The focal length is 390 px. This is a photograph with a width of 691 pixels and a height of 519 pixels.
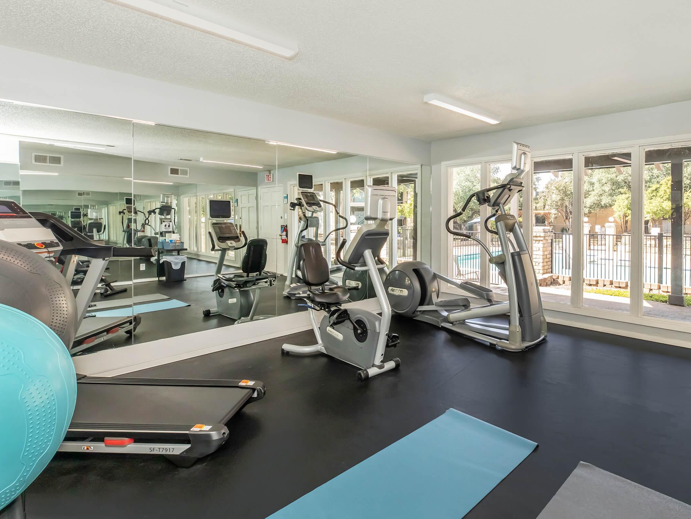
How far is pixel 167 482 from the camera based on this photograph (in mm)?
2112

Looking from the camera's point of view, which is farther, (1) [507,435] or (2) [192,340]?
(2) [192,340]

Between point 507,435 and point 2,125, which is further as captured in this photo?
point 2,125

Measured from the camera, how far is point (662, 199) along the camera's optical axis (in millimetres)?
4402

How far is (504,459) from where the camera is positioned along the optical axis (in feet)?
7.34

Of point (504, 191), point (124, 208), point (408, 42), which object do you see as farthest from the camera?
point (504, 191)

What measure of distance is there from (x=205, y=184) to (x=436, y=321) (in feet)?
10.7

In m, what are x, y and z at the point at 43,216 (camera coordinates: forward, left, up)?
(2.93, 2.18, 0.31)

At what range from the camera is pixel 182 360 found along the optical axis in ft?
12.8

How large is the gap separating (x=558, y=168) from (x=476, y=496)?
460 centimetres

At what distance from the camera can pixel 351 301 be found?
580 cm

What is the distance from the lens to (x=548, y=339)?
14.8 feet

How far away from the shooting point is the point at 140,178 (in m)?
3.64

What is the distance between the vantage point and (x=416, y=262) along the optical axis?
5521 millimetres

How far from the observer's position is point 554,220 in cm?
526

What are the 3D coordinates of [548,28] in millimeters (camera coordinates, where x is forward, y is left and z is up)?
(2571, -1358, 1543)

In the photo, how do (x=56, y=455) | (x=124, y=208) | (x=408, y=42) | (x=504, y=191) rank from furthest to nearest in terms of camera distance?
(x=504, y=191)
(x=124, y=208)
(x=408, y=42)
(x=56, y=455)

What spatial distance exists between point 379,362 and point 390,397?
485mm

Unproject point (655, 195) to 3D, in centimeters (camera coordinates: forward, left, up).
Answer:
(446, -363, 74)

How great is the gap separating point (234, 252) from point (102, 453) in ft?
7.81

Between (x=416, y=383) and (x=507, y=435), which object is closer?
(x=507, y=435)

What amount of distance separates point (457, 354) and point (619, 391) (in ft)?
4.66

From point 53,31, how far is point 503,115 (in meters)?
4.40
